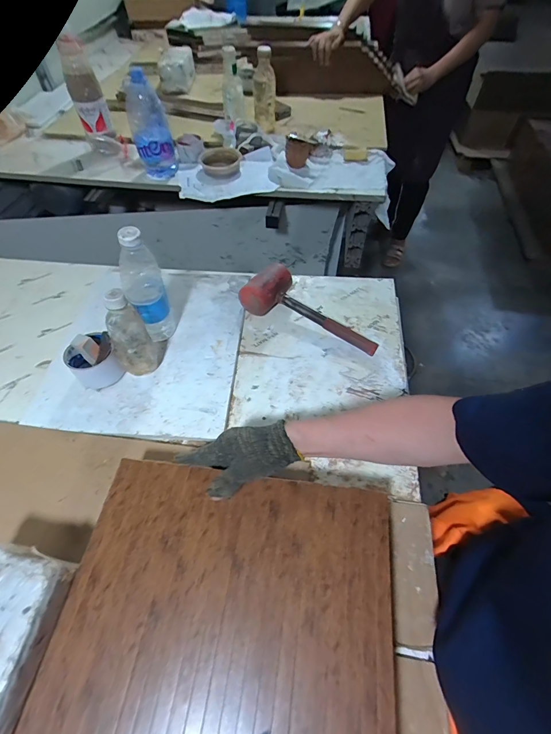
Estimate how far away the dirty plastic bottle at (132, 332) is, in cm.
55.7
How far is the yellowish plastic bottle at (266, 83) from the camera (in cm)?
108.7
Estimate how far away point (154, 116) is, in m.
0.90
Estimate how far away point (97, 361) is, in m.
0.56
